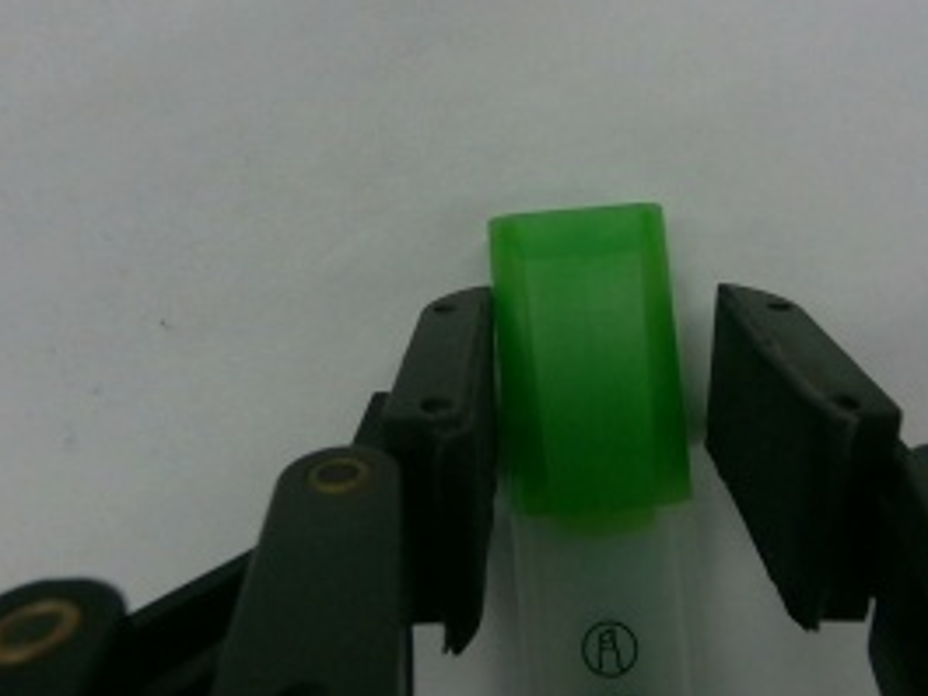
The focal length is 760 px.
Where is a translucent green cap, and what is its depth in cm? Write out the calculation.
Location: (586, 327)
Edges: (575, 210), (600, 513)
Span in pixels = sqrt((600 - 575)**2 + (513 - 210)**2) = 304 px
Physical span ~ 3.6 cm
Distance = focal length * physical span / span in pixels = 760 * 3.6 / 304 = 9.0 cm
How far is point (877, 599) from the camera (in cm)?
6.9
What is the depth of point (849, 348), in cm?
11.5
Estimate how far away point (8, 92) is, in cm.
11.6
